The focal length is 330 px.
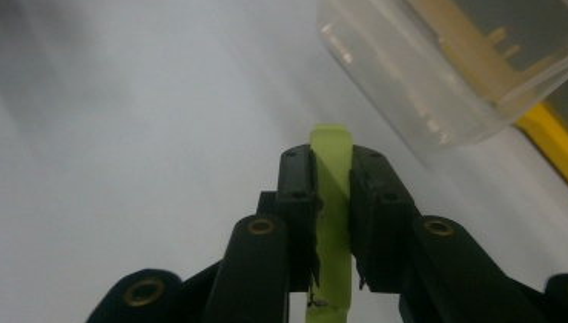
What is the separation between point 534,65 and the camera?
0.192 metres

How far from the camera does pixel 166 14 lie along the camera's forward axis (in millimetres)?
248

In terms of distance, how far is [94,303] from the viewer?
8.18 inches

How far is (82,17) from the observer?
248 mm

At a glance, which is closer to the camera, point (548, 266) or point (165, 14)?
point (548, 266)

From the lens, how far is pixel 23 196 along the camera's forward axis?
0.727 feet

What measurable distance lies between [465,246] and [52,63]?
0.280 metres

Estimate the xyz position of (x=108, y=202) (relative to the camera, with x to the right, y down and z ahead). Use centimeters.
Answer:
(-11.4, 2.6, 22.0)

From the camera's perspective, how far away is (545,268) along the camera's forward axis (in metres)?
0.209

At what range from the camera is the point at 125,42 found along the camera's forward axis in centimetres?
24.4

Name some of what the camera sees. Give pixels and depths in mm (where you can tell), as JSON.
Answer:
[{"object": "pale green strip", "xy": [329, 226], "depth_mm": 86}, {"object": "pulled-out clear drawer", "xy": [450, 57]}]

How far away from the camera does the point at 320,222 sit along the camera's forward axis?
0.086m

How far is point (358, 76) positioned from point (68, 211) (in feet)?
0.704

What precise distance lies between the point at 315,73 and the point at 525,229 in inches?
6.98

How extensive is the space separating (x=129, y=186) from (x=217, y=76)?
0.095 m

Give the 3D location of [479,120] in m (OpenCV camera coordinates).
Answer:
(0.139, -0.029, 0.229)
